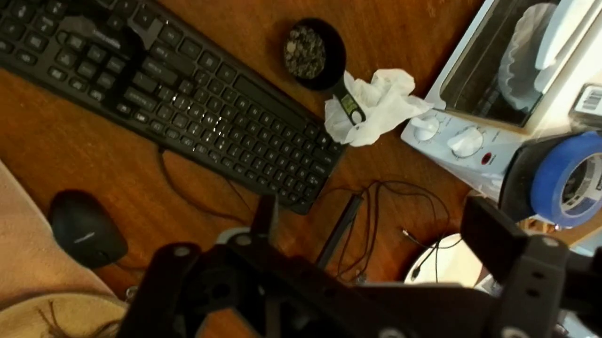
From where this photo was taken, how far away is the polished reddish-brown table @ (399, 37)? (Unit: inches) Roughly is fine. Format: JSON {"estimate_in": 20}
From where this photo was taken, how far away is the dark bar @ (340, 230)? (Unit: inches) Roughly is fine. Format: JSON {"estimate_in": 21}
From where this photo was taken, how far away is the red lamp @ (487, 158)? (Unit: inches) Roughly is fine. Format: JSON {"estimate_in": 16}
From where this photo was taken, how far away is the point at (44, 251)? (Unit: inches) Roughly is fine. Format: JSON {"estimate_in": 16}
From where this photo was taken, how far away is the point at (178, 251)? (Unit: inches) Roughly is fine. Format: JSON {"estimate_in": 4}
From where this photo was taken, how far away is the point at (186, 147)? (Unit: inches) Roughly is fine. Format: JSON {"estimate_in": 16}
